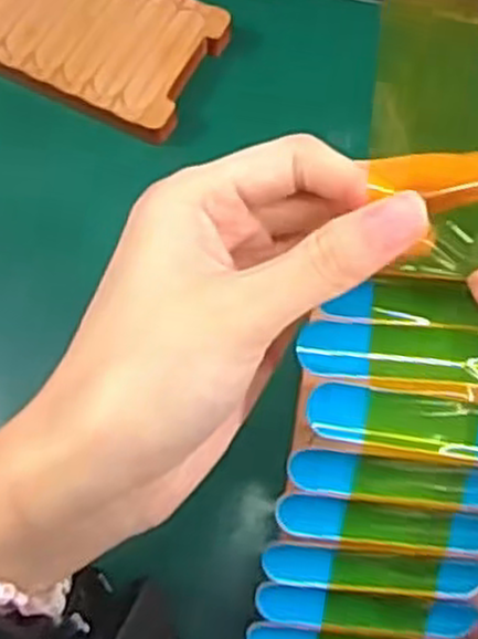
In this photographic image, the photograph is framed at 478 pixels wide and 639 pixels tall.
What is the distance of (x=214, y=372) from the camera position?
0.198m

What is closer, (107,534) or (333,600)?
(107,534)

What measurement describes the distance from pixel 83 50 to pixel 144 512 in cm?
24.7

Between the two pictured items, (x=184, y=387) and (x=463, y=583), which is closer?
(x=184, y=387)

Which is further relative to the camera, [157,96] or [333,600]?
[157,96]

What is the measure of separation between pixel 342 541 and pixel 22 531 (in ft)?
0.274

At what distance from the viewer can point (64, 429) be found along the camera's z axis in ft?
0.657

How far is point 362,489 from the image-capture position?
226 millimetres

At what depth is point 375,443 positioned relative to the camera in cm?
21.9

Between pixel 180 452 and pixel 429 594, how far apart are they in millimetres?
89

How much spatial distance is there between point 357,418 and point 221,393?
0.038 meters

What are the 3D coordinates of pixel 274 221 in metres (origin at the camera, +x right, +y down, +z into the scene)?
(0.010, -0.027, 0.231)

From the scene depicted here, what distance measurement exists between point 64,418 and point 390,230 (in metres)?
0.087

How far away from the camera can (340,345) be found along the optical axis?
0.222 m

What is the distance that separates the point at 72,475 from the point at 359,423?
7.1 centimetres

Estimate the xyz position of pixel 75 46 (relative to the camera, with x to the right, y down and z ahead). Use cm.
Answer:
(-7.7, -12.8, 39.0)

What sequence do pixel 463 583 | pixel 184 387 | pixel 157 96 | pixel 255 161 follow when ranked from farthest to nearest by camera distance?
pixel 157 96 → pixel 463 583 → pixel 255 161 → pixel 184 387

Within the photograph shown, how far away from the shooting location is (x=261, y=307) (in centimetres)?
19.9

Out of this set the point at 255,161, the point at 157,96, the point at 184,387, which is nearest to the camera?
the point at 184,387

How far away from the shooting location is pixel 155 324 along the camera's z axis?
0.197 metres

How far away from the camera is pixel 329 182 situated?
21.5cm

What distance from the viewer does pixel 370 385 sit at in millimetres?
217

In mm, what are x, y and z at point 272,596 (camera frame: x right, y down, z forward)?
(10, 76, 250)
